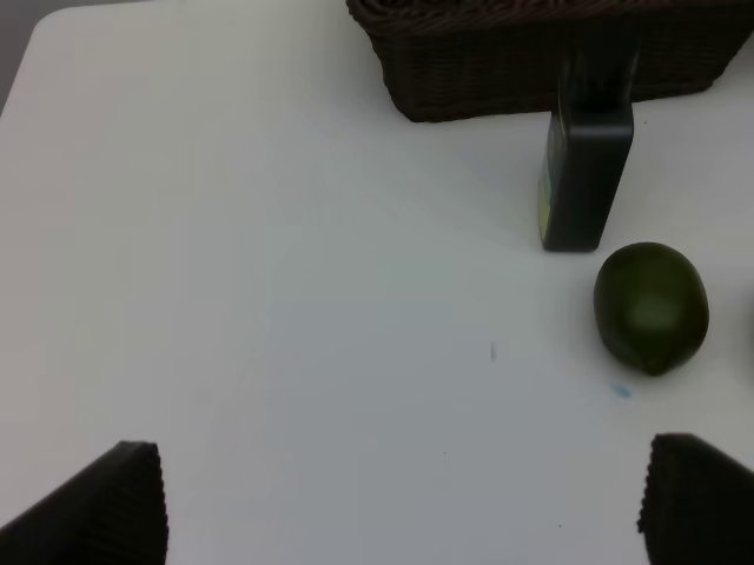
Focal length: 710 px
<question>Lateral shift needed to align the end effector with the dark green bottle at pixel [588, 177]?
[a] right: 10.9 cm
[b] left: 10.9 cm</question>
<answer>a</answer>
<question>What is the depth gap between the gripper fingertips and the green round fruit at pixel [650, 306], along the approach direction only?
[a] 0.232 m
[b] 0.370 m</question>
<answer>a</answer>
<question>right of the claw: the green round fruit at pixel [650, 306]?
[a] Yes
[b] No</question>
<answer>a</answer>
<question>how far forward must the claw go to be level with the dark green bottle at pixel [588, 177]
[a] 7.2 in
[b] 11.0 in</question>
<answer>b</answer>
